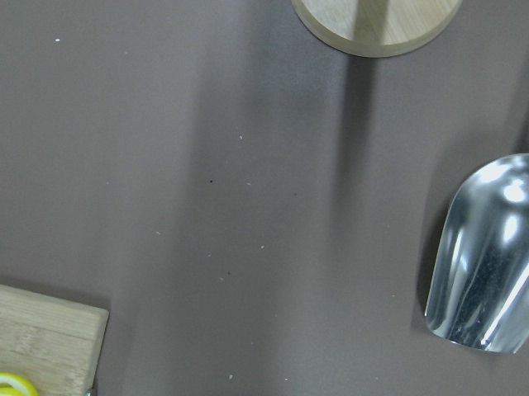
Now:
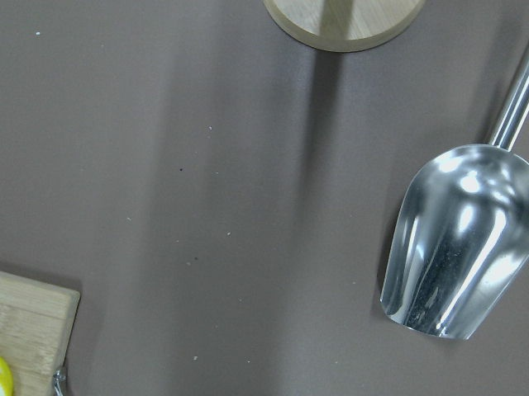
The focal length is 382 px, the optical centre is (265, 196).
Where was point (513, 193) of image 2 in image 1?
out of view
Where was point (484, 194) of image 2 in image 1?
[528, 203]
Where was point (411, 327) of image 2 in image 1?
[453, 341]
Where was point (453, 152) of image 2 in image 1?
[498, 161]
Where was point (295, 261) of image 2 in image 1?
[332, 275]
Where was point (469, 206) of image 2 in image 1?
[513, 216]
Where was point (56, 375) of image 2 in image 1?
out of view
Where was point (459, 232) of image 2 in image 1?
[504, 242]
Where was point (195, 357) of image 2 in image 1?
[230, 376]
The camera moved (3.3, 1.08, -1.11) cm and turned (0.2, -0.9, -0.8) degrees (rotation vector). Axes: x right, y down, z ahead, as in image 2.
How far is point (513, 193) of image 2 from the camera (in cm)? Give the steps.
In image 1: out of view, so can't triangulate
Depth ~ 27.4 cm
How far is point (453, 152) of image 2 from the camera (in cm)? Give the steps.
In image 1: (498, 161)
Lens distortion: small
Corrected for the turn = (498, 161) rotated by (-0.2, 0.9, 0.8) degrees = (507, 165)
Shift in x = 507 - 453 = 54 px
Pixels from centre = 507 - 265 = 242 px
Depth = (focal length * move right - pixels from centre * move ahead) / shift = (382 * 3.3 - 242 * (-1.11)) / 54 = (1260.6 - (-268.62)) / 54 = 1529.22 / 54 = 28.3 cm
